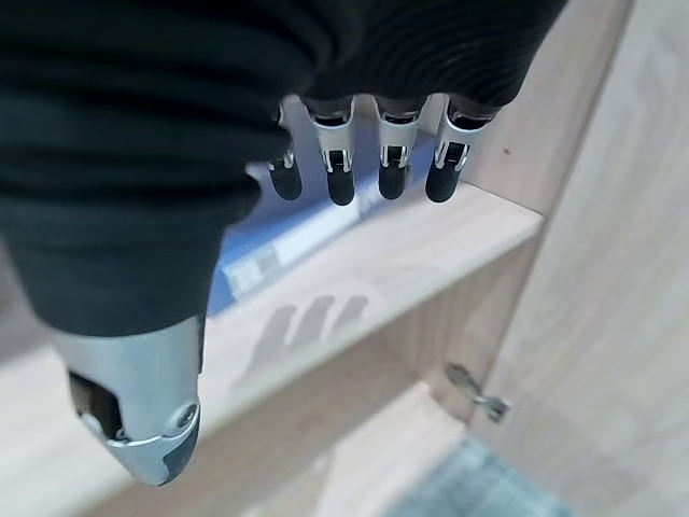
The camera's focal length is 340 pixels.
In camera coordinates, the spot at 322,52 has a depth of 2.4 inches.
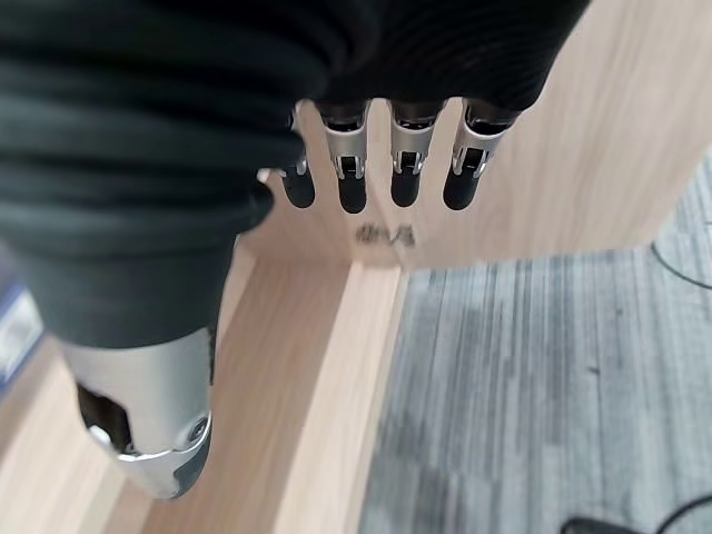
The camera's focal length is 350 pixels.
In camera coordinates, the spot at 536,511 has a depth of 19.4 inches.
